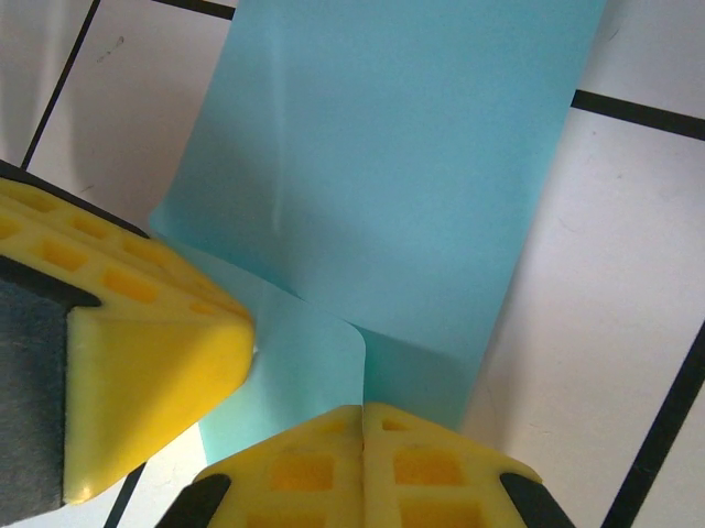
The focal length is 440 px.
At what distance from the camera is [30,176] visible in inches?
3.87

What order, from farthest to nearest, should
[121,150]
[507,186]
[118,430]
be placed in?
[121,150], [507,186], [118,430]

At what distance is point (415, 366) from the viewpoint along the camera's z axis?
0.094 meters

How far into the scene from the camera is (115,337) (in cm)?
6.6

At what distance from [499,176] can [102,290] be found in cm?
7.9

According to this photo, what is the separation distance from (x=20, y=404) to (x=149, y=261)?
0.129ft

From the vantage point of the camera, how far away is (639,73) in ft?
0.280

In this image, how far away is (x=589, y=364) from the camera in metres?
0.082

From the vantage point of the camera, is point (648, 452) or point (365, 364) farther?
point (365, 364)

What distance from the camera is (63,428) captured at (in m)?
0.066

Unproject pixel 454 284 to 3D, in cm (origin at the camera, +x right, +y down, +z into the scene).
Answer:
(2.2, 0.3, 9.3)

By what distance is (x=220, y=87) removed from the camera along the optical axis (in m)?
0.125

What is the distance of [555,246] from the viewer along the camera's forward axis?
8.7 cm

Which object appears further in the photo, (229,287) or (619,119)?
(229,287)

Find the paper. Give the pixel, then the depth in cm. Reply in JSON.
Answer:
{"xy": [408, 165], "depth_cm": 10.1}

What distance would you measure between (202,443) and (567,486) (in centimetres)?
8.4

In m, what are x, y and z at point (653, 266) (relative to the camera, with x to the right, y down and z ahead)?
(0.056, 0.000, 0.080)

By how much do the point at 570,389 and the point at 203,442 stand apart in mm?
86
